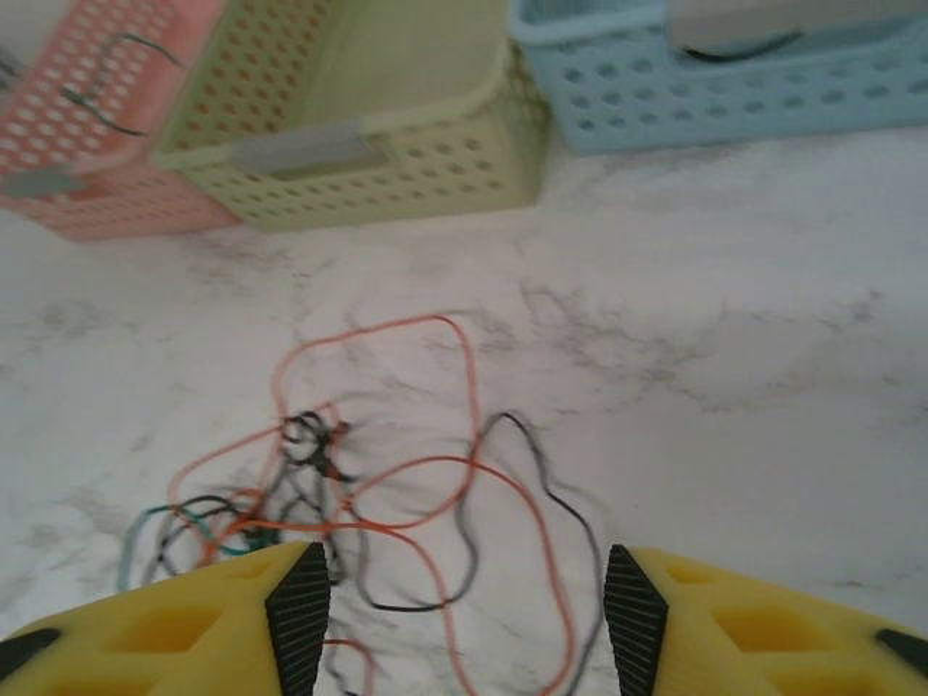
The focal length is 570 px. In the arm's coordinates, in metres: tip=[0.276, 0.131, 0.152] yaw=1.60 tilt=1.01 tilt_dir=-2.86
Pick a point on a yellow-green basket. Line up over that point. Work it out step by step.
Yellow-green basket: pixel (358, 123)
Going straight down, the gripper lands at: (612, 623)
Gap right in the picture ≈ -0.072 m
Gap up in the picture ≈ 0.196 m
Picture right, in the arm's axes = (cos(yaw), sin(yaw)) = (cos(1.60), sin(1.60)) = (-0.029, 1.000)
Picture up, in the arm's axes = (-sin(yaw), cos(yaw)) = (-1.000, -0.029)
Move = gap right * picture right + gap up * picture up = -0.072 * (-0.029, 1.000) + 0.196 * (-1.000, -0.029) = (-0.194, -0.078) m
Target = tip + move = (0.276, 0.131) + (-0.194, -0.078) = (0.082, 0.053) m
Length of the move = sqrt((-0.194)^2 + (-0.078)^2) = 0.209 m
Lined up to begin with (within 0.02 m)? 0.209 >= 0.02, so no
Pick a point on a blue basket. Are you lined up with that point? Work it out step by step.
Blue basket: pixel (624, 90)
Going straight down, the gripper lands at: (612, 623)
Gap right in the picture ≈ 0.039 m
Gap up in the picture ≈ 0.208 m
Picture right, in the arm's axes = (cos(yaw), sin(yaw)) = (cos(1.60), sin(1.60)) = (-0.029, 1.000)
Picture up, in the arm's axes = (-sin(yaw), cos(yaw)) = (-1.000, -0.029)
Move = gap right * picture right + gap up * picture up = 0.039 * (-0.029, 1.000) + 0.208 * (-1.000, -0.029) = (-0.209, 0.033) m
Target = tip + move = (0.276, 0.131) + (-0.209, 0.033) = (0.067, 0.164) m
Length of the move = sqrt((-0.209)^2 + 0.033^2) = 0.212 m
Lined up (within 0.02 m)? 0.212 >= 0.02, so no
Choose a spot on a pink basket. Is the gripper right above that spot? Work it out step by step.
Pink basket: pixel (76, 174)
Going straight down, the gripper lands at: (612, 623)
Gap right in the picture ≈ -0.272 m
Gap up in the picture ≈ 0.242 m
Picture right, in the arm's axes = (cos(yaw), sin(yaw)) = (cos(1.60), sin(1.60)) = (-0.029, 1.000)
Picture up, in the arm's axes = (-sin(yaw), cos(yaw)) = (-1.000, -0.029)
Move = gap right * picture right + gap up * picture up = -0.272 * (-0.029, 1.000) + 0.242 * (-1.000, -0.029) = (-0.234, -0.279) m
Target = tip + move = (0.276, 0.131) + (-0.234, -0.279) = (0.042, -0.148) m
Length of the move = sqrt((-0.234)^2 + (-0.279)^2) = 0.364 m
Lined up (within 0.02 m)? 0.364 >= 0.02, so no
